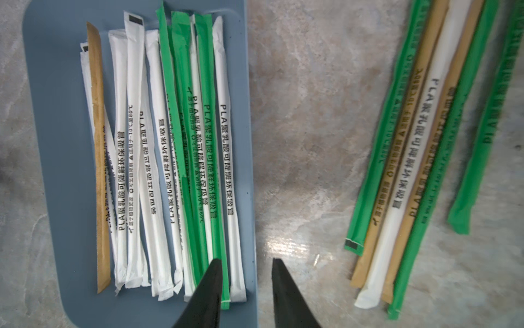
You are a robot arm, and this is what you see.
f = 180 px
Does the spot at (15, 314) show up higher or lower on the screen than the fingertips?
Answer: lower
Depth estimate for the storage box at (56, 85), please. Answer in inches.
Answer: about 6.5 in
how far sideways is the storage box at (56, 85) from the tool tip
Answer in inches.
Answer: left: 7.1 in
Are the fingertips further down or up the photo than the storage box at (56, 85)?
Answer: down
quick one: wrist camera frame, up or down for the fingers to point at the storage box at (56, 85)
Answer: up
